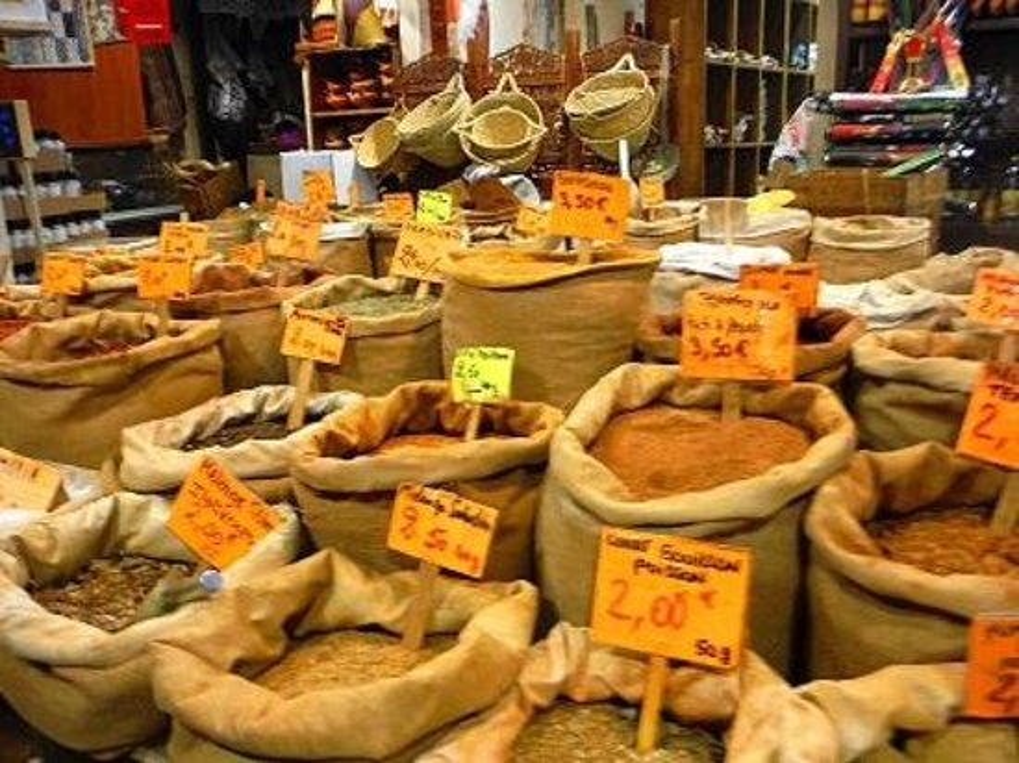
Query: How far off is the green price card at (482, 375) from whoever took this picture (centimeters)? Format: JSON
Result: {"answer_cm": 189.1}
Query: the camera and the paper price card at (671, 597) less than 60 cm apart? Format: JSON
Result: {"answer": false}
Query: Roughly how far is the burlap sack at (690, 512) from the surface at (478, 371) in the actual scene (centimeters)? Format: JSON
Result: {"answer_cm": 41.2}
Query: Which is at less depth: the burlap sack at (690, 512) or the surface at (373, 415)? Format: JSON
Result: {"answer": "burlap sack at (690, 512)"}
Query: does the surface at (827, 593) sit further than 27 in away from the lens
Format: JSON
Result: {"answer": true}
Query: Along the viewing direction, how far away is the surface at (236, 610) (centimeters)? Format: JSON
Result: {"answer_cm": 160.5}
